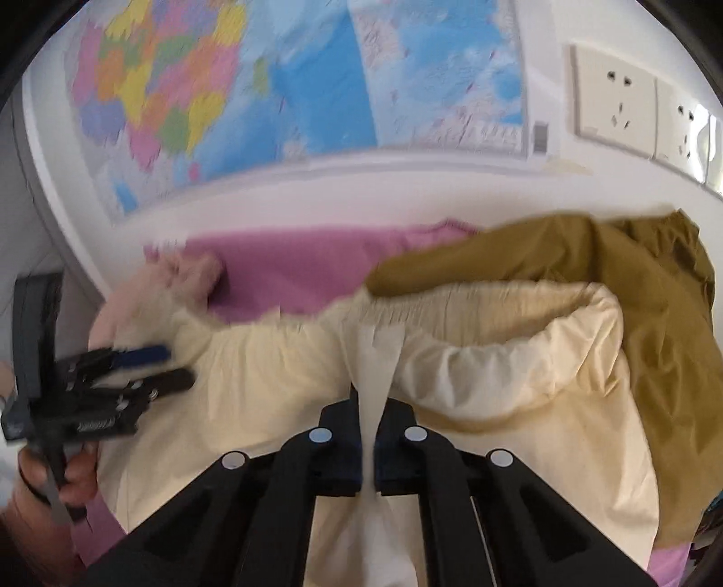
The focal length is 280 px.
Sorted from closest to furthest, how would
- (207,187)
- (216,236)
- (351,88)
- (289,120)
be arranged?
(351,88) → (289,120) → (207,187) → (216,236)

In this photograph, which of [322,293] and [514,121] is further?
[322,293]

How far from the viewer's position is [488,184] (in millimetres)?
218

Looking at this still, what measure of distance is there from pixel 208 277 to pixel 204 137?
0.667 ft

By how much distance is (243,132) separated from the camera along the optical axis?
0.838 ft

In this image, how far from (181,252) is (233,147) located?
0.26 meters

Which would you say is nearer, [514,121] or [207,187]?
[514,121]

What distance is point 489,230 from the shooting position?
0.20 metres

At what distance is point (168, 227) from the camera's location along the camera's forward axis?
42.7cm

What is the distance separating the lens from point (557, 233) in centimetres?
16.5

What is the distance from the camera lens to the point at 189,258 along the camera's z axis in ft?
1.42

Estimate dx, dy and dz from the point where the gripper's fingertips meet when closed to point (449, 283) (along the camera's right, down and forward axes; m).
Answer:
(0.060, -0.056, 0.062)

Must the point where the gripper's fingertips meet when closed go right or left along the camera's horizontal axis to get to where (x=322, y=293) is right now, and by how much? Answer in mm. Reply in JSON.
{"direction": "left", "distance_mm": 52}

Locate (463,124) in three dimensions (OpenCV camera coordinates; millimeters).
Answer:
(86, -161, 189)

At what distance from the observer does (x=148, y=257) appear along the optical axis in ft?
1.65

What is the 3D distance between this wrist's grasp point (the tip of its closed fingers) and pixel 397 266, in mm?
117

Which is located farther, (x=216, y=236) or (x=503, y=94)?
(x=216, y=236)

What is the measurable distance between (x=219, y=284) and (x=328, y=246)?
212 mm

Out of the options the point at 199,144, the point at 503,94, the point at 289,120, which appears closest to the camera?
the point at 503,94

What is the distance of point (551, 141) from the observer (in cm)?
16.5

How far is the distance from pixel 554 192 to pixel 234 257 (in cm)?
41.9

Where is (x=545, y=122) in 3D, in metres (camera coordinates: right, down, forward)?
(0.153, -0.159, 0.155)

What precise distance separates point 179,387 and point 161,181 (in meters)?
0.40

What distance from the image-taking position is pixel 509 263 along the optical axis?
0.17 metres

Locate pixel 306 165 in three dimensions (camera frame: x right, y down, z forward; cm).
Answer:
(-6.1, -15.8, 26.8)

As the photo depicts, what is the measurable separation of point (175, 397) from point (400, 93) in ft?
1.02
